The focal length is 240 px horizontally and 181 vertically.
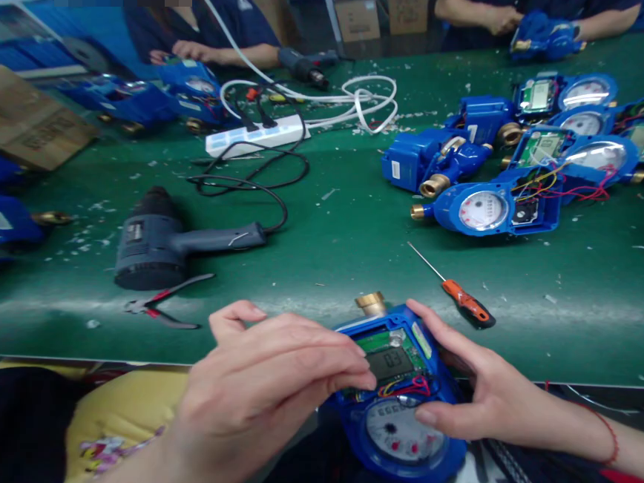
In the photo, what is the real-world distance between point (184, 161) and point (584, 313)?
2.795 ft

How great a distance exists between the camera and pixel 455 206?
24.9 cm

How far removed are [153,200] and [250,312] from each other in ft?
1.408

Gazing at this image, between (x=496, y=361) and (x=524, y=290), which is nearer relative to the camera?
(x=496, y=361)

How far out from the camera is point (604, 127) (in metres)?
0.261

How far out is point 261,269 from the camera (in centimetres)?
40.3

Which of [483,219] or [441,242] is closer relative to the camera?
[483,219]

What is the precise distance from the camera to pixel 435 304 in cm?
27.5

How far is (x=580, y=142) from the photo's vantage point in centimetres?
23.7

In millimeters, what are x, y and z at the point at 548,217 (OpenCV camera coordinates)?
(289, -43, 241)

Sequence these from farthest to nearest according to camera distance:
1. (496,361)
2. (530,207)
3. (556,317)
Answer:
(530,207), (556,317), (496,361)

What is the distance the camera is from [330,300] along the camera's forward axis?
331 millimetres

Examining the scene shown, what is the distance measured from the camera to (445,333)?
16.3 centimetres

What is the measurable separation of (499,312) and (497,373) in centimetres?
14.0

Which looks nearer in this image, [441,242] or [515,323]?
[515,323]

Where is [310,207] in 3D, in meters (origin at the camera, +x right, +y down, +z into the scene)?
(-0.015, -0.082, 0.458)

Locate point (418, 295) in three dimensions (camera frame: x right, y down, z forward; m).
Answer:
(0.127, 0.095, 0.289)

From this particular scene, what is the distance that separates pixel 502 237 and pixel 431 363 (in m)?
0.268

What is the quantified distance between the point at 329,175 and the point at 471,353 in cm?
46.4

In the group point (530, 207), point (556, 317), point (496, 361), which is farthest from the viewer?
point (530, 207)

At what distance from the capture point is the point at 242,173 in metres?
0.576

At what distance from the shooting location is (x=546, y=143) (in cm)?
25.8

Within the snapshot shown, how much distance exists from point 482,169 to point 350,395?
1.596 feet
